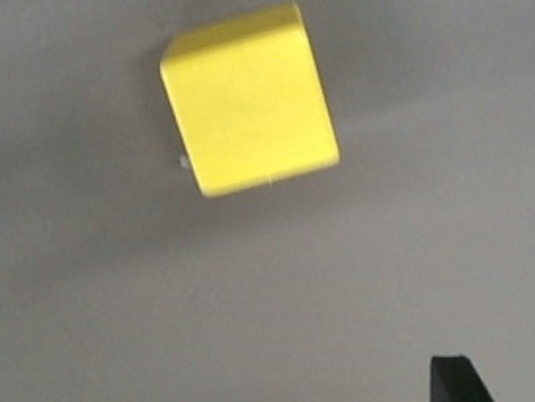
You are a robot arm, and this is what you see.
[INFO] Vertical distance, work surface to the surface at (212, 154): 4.4 cm
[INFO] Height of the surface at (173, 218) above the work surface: 0.0 cm
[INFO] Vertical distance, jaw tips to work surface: 15.1 cm
